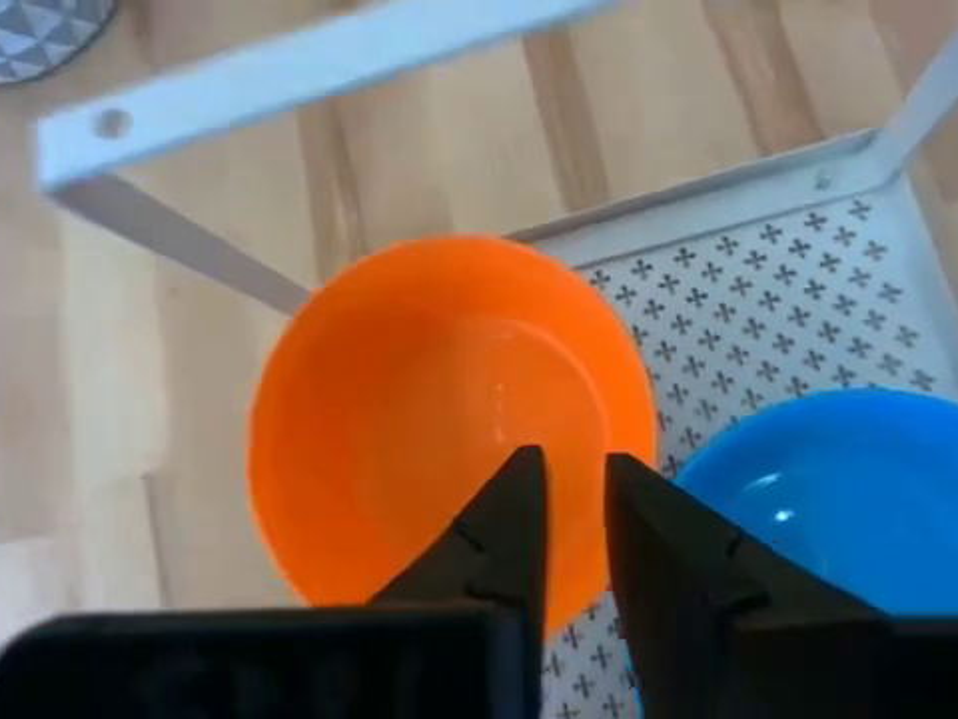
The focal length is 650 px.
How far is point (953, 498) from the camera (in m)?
0.194
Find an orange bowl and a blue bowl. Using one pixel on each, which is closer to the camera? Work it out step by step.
Orange bowl: at (418, 420), depth ≈ 23.5 cm
Blue bowl: at (907, 510), depth ≈ 20.1 cm
Compare the depths: 20.1 < 23.5
Closer to the camera: blue bowl
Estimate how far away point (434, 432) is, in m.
0.234
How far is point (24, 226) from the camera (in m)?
0.291
